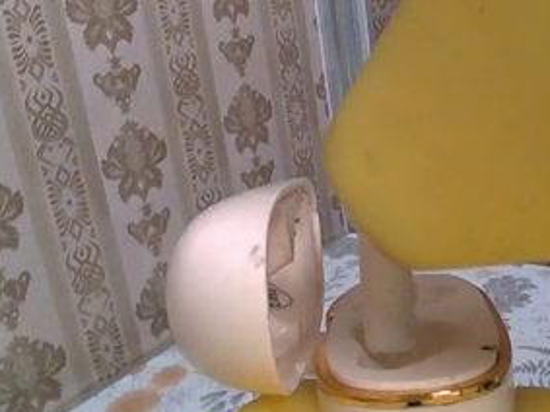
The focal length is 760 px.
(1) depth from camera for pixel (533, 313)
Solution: 25.2 in
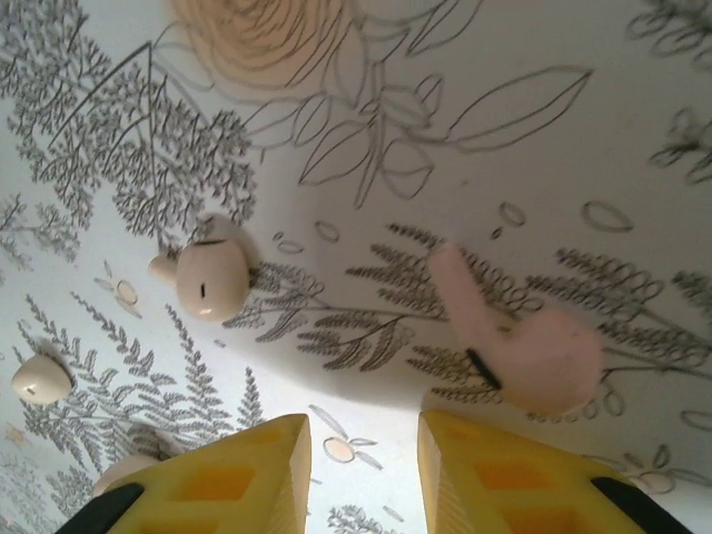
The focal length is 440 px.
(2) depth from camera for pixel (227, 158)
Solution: 3.5 in
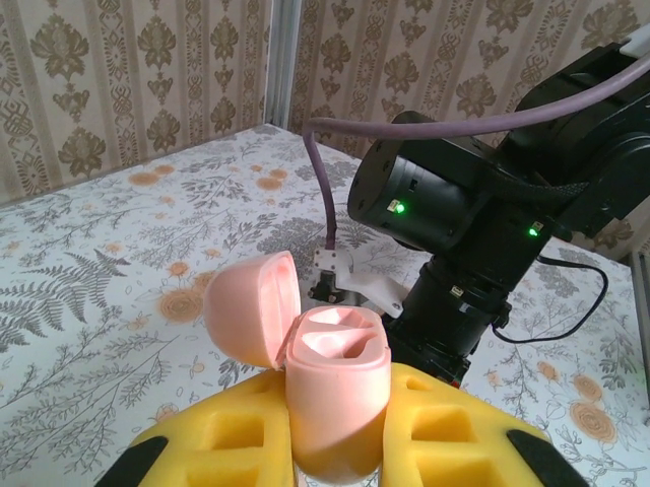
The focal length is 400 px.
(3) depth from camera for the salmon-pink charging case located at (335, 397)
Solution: 2.6 in
